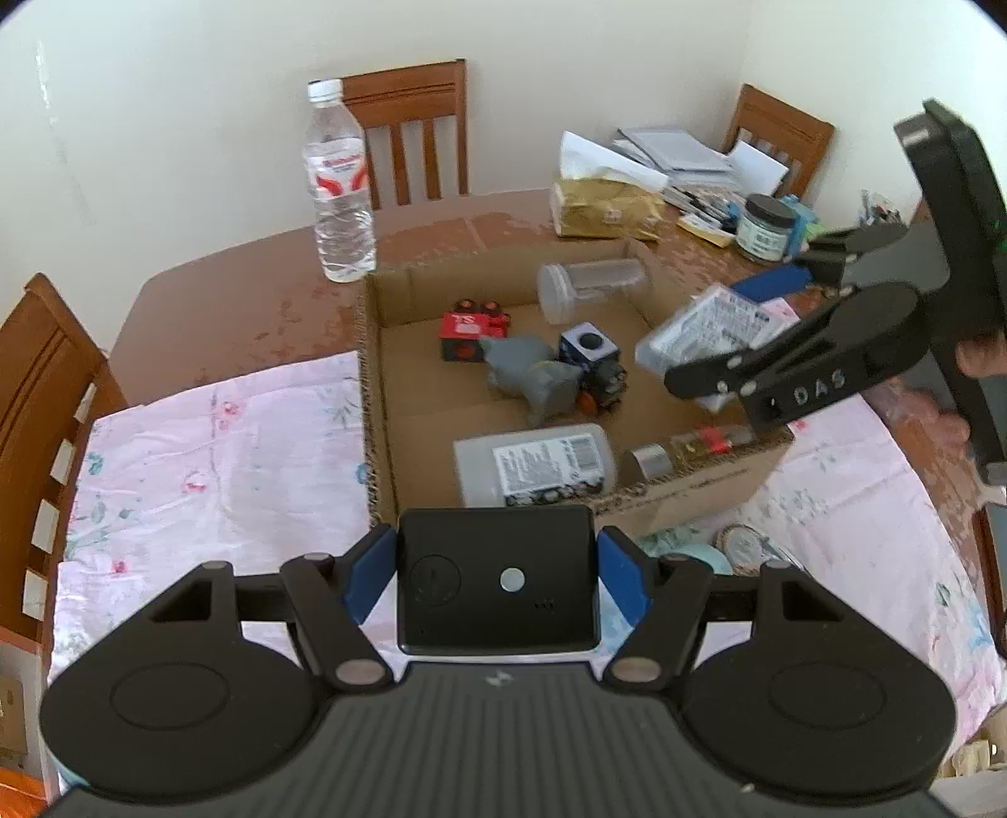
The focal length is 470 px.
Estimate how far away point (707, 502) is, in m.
0.271
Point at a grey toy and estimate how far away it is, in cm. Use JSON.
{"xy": [522, 367], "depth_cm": 31.7}
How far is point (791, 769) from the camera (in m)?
0.035
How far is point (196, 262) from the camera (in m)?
0.538
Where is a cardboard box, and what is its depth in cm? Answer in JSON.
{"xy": [425, 401], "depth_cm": 34.8}
